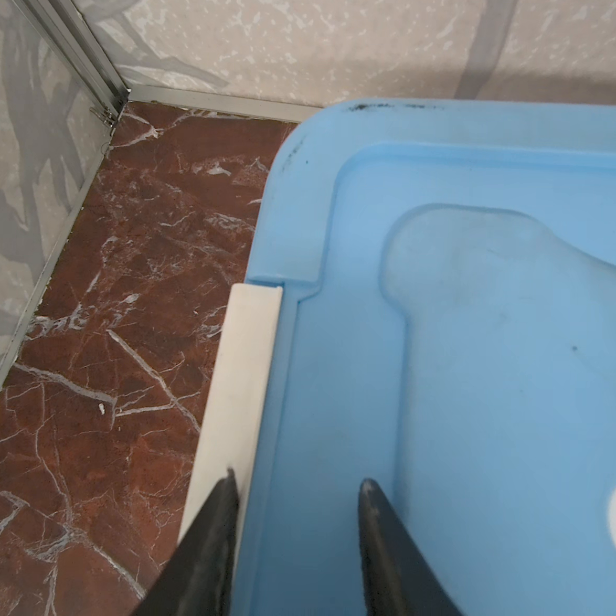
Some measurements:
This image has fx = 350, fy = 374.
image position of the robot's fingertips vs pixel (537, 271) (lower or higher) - lower
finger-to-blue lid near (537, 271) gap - 9 centimeters
